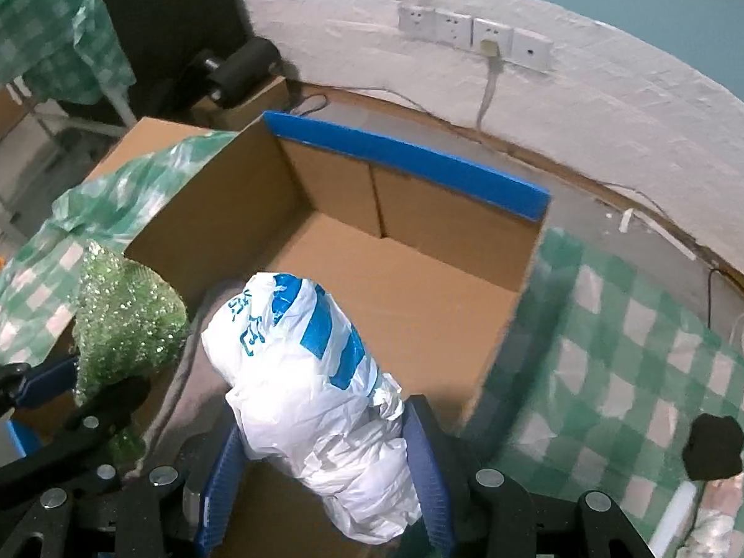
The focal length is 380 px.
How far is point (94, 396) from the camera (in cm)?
14.4
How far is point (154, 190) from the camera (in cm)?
41.6
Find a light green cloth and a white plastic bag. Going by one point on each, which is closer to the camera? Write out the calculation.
Light green cloth: pixel (602, 375), depth: about 22.8 cm
White plastic bag: pixel (315, 406), depth: about 9.5 cm
Depths: 9.5 < 22.8
Closer: white plastic bag
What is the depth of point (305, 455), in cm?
9.9
